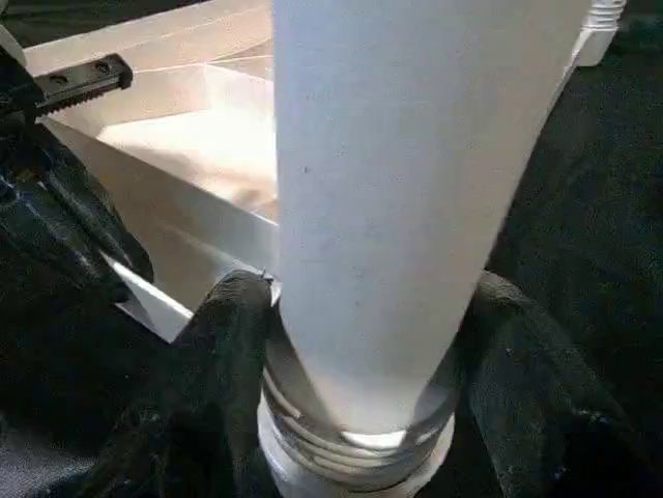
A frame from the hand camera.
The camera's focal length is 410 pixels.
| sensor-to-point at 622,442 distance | 5.1cm. |
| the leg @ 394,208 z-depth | 5.3cm. |
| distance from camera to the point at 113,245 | 17.2cm. |
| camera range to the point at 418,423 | 8.2cm. |
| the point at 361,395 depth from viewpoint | 7.5cm. |
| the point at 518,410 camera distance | 6.6cm. |
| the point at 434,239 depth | 5.5cm. |
